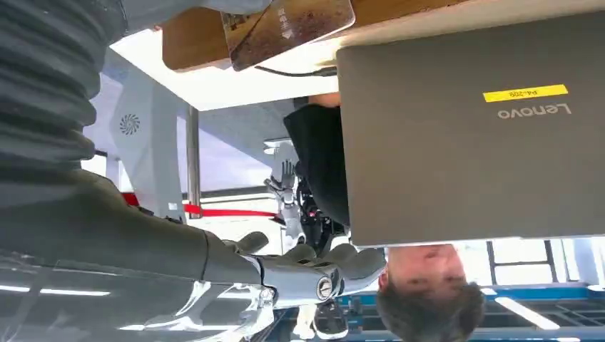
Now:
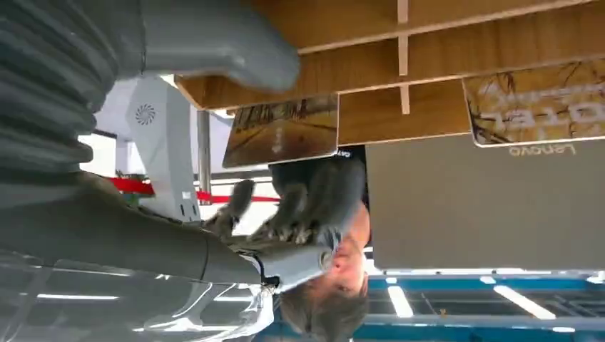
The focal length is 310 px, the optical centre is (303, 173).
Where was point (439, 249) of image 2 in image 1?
[432, 218]
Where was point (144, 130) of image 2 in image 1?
[128, 139]
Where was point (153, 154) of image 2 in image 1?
[138, 163]
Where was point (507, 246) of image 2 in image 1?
[510, 210]
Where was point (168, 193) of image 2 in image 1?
[153, 204]
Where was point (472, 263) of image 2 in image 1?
[472, 232]
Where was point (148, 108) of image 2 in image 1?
[133, 118]
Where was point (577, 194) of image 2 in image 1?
[584, 150]
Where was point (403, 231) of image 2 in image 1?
[391, 201]
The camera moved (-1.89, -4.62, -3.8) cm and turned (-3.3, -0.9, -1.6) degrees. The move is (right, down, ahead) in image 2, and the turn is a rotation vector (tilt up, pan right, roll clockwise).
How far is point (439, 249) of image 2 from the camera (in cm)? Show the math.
In image 1: (432, 218)
Lens distortion: small
Corrected for the turn = (432, 218) rotated by (3.3, 0.9, 1.6) degrees = (436, 204)
Shift in y = 204 - 249 = -45 px
Pixels from centre = 204 - 173 = 31 px
Depth = (focal length × move down - pixels from centre × move ahead) / shift = (310 × (-4.62) - 31 × (-3.8)) / (-45) = (-1432.2 - (-117.8)) / (-45) = -1314.4 / (-45) = 29.2 cm
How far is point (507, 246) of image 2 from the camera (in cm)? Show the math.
In image 1: (510, 210)
Lens distortion: small
Corrected for the turn = (510, 210) rotated by (3.3, 0.9, 1.6) degrees = (515, 198)
Shift in y = 198 - 246 = -48 px
Pixels from centre = 198 - 173 = 25 px
Depth = (focal length × move down - pixels from centre × move ahead) / shift = (310 × (-4.62) - 25 × (-3.8)) / (-48) = (-1432.2 - (-95)) / (-48) = -1337.2 / (-48) = 27.9 cm
